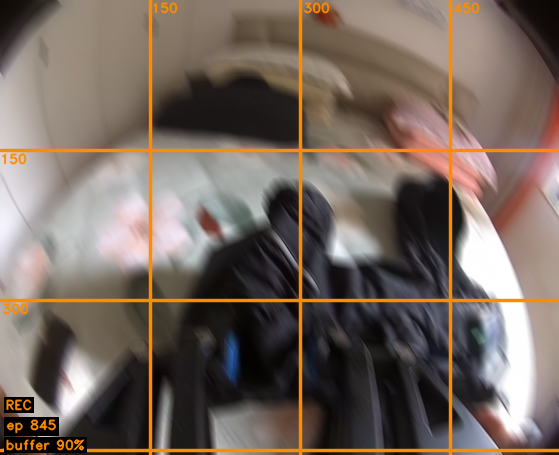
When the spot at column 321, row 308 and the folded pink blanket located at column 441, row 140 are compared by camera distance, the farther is the folded pink blanket located at column 441, row 140.
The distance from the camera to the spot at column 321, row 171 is 23.7 in.
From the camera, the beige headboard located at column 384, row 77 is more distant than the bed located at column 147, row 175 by 20.9 in.
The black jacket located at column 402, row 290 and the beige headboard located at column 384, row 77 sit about 57.4 in from each other.
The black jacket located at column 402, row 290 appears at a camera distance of 13.4 in.
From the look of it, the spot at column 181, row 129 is 25.4 in from the camera.
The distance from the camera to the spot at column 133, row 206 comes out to 15.9 in.
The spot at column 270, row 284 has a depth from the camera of 3.9 in.
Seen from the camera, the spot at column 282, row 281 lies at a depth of 4.0 in.
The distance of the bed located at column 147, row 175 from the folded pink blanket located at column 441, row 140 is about 48.8 in.
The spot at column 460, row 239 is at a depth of 15.9 in.
